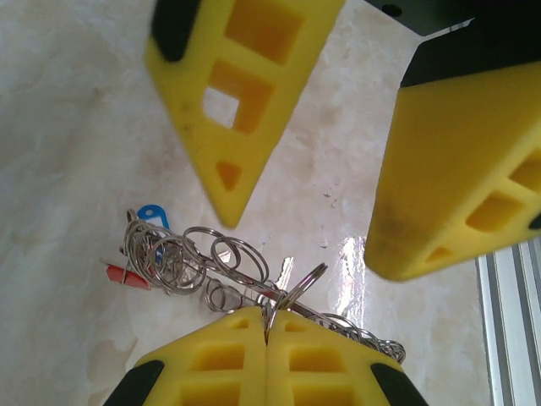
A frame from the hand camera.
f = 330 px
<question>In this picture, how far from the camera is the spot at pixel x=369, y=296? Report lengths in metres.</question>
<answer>Around 0.262 metres.</answer>
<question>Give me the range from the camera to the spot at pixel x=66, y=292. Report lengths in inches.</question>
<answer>Roughly 8.7 inches from the viewpoint.</answer>
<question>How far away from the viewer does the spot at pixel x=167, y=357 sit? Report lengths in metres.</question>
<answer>It's roughly 0.065 metres from the lens.</answer>
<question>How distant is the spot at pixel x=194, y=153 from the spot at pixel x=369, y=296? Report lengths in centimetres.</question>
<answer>Somewhere around 23.7 centimetres.</answer>
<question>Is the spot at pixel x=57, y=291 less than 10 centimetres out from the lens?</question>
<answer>No.</answer>
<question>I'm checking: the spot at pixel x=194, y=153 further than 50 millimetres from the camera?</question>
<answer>Yes.</answer>
